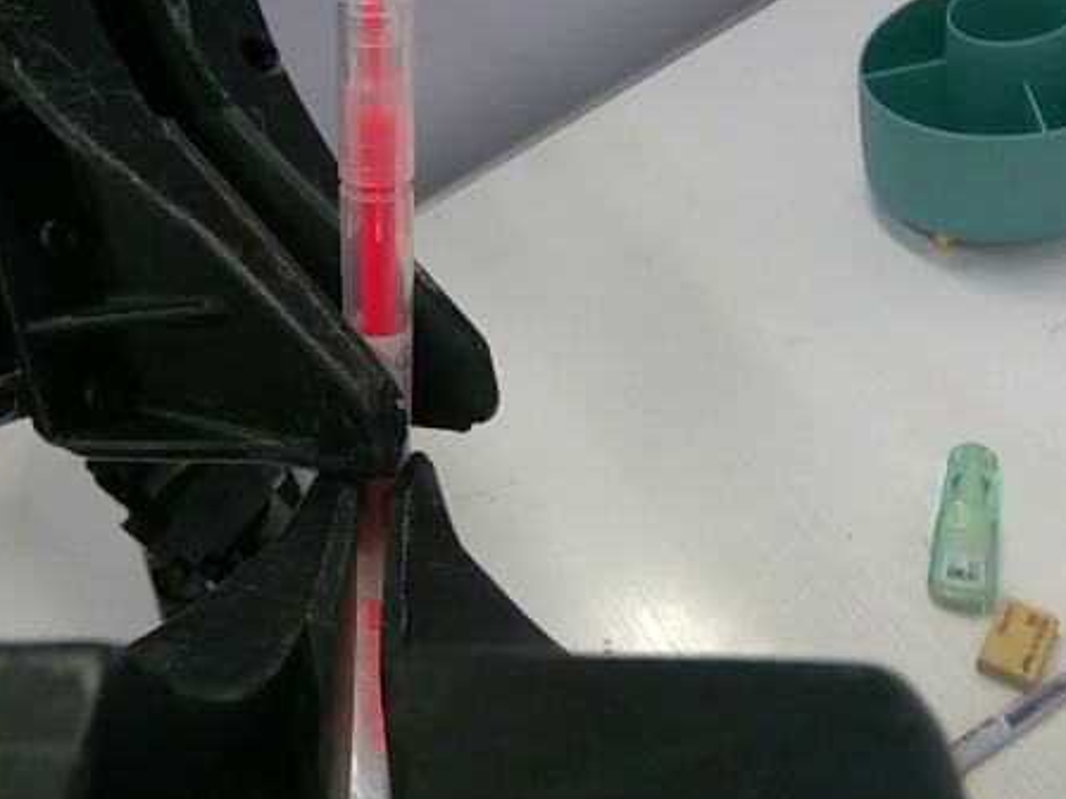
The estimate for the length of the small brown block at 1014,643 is 35 mm.
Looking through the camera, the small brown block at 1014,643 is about 392 mm away.
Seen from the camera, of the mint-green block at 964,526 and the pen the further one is the mint-green block.
